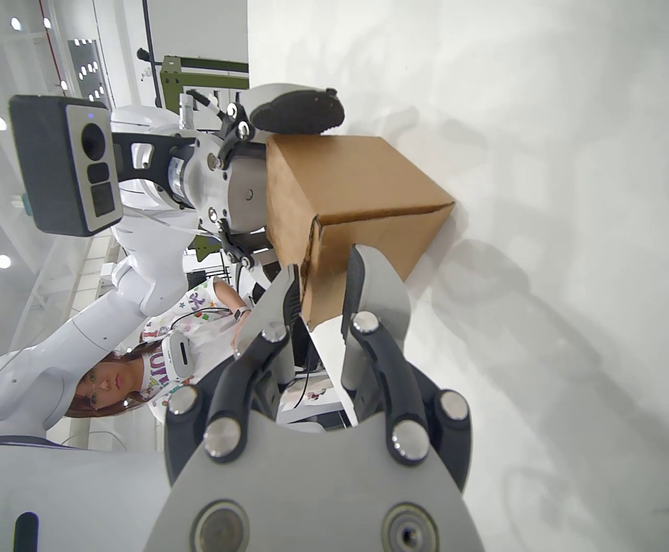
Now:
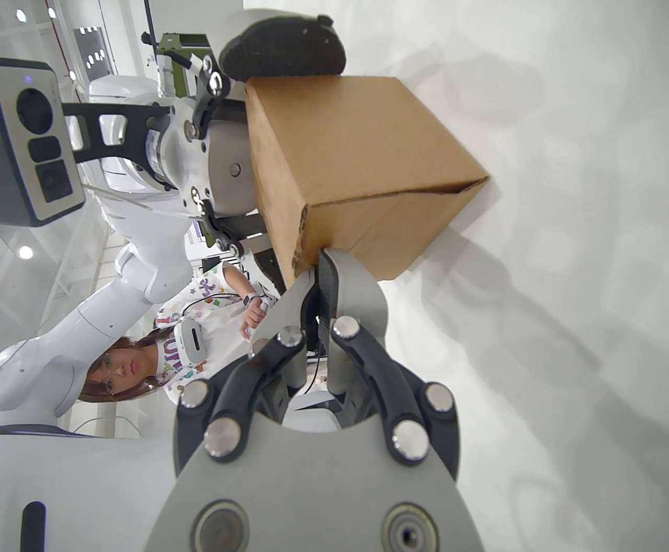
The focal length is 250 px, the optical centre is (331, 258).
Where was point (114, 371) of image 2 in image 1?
[99, 385]
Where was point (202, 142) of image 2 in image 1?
[224, 172]
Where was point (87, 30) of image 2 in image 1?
[81, 42]
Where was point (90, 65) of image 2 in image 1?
[82, 76]
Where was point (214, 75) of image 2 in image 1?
[242, 124]
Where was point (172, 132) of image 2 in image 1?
[196, 161]
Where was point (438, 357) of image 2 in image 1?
[418, 360]
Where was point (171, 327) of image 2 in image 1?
[159, 341]
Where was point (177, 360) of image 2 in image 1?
[164, 375]
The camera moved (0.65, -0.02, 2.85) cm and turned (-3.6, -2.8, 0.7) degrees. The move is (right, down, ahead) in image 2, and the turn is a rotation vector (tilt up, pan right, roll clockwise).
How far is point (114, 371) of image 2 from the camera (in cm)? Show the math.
Same point in image 1: (99, 385)
Lens distortion: too large to triangulate
Depth ≈ 68.5 cm
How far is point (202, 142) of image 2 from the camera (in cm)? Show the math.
Same point in image 1: (224, 172)
Lens distortion: small
Corrected for the turn = (224, 172) rotated by (3.6, 2.8, -0.7) degrees = (235, 157)
Parallax in x = 235 - 202 = 33 px
Pixels from centre = 235 - 331 = -96 px
Depth = (focal length · move right - pixels from centre · move ahead) / parallax = (250 · 0.65 - (-96) · 2.85) / 33 = (162.5 - (-273.6)) / 33 = 436.1 / 33 = 13.2 cm
